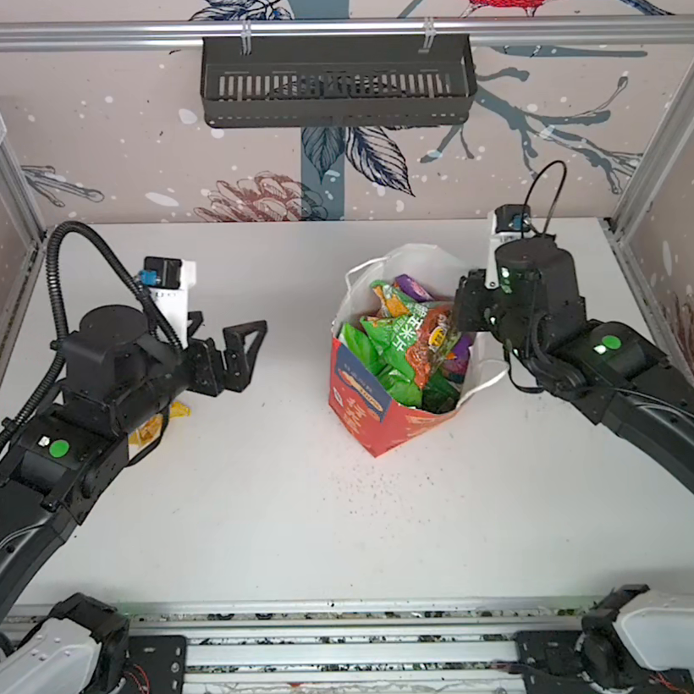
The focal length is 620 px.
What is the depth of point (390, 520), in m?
0.87
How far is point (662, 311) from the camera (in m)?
1.14
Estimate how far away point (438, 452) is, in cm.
92.9
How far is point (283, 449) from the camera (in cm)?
95.6
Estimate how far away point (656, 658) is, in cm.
61.4
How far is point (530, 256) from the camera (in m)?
0.57
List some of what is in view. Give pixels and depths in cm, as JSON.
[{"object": "aluminium mounting rail", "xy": [428, 660], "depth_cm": 75.8}]
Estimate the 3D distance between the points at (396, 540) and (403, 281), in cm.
35.7
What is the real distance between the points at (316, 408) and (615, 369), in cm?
52.1
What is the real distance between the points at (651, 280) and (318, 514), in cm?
79.3
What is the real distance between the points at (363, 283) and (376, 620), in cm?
44.4
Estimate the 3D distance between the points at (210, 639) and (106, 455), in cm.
41.1
